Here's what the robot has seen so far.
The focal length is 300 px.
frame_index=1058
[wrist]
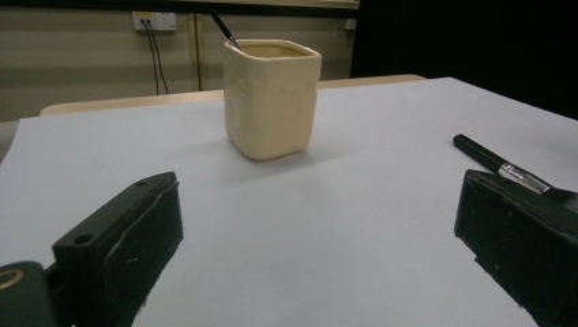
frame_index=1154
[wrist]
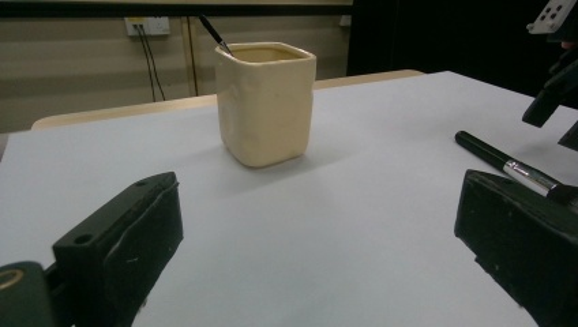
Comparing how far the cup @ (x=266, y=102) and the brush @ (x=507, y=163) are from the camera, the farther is the brush.
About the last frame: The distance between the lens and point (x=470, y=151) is 36.1 cm.
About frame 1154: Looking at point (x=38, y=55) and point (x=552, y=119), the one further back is point (x=38, y=55).
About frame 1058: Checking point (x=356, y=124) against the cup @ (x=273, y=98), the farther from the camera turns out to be point (x=356, y=124).
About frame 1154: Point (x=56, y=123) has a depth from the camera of 42.1 cm.
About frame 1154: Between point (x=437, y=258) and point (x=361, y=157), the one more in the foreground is point (x=437, y=258).
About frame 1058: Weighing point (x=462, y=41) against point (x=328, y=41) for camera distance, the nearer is point (x=462, y=41).
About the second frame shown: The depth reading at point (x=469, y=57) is 113.7 cm.
